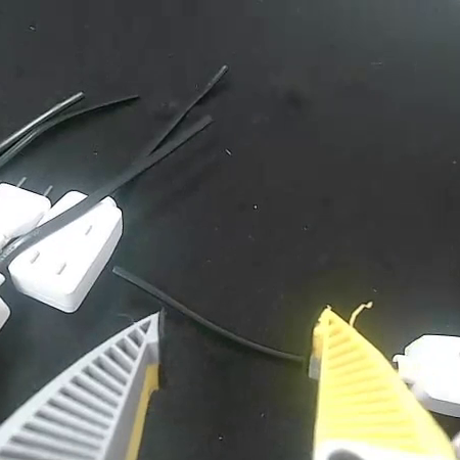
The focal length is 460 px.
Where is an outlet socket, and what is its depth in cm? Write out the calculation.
Position in the image: (67, 250)
Endpoints: (28, 295), (122, 233)
Apparent size = √((122 − 28)² + (295 − 233)²) = 113 px
True size ≈ 4.9 cm
Distance = focal length × true size ÷ apparent size = 460 × 4.9 ÷ 113 = 19.9 cm
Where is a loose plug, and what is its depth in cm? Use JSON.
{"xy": [13, 210], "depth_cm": 20.1}
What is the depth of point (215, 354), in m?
0.204
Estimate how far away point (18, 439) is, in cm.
7.9
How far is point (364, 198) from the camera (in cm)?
26.8
